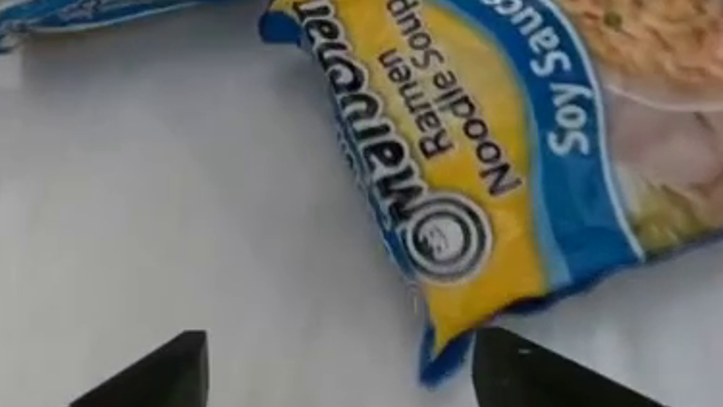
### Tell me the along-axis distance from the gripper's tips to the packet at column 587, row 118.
5.8cm

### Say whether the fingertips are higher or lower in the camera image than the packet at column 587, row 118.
lower

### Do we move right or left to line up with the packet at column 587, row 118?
right

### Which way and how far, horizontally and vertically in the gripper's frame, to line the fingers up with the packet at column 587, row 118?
right: 6.5cm, up: 3.2cm

